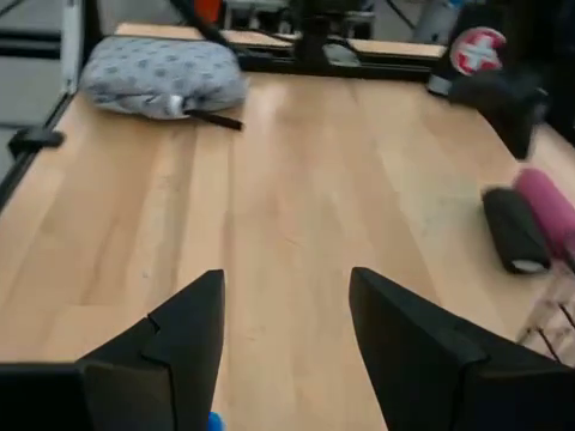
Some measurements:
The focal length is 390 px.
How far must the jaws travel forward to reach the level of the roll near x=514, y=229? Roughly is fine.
25cm.

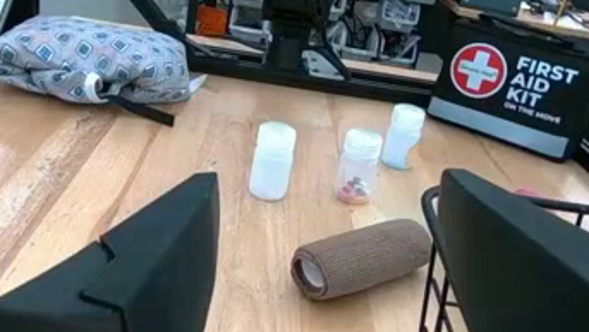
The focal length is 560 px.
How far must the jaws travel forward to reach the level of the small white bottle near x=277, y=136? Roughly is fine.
33cm.

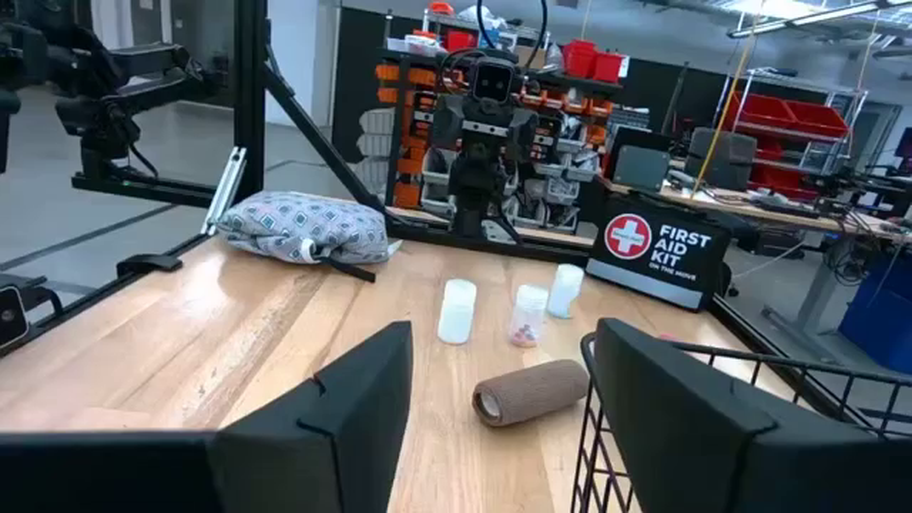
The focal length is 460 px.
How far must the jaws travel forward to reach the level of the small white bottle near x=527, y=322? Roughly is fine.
34cm.

